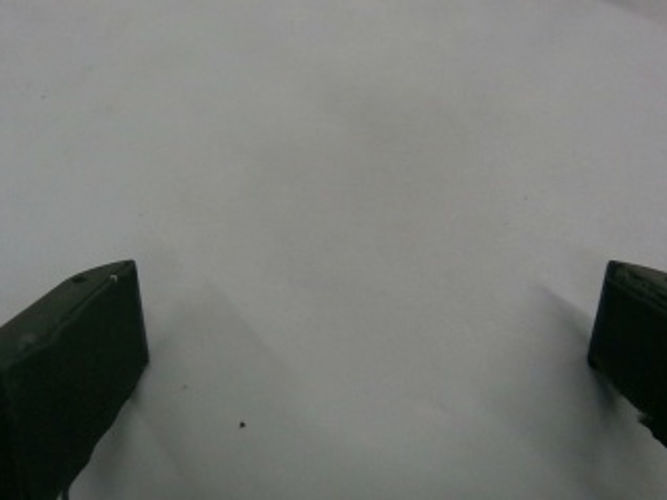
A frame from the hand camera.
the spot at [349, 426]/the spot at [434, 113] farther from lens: spot at [434, 113]
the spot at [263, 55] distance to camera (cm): 13
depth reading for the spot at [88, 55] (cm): 13
